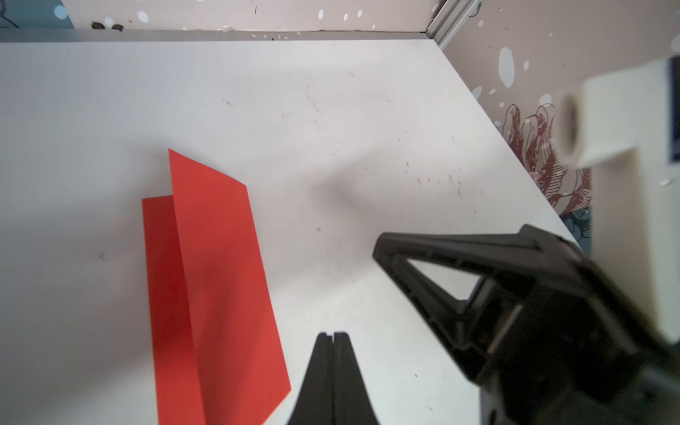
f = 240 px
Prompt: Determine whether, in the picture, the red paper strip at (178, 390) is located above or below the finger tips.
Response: below

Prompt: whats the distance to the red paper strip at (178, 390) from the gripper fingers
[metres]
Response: 0.115 m

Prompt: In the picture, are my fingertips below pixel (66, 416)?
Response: no

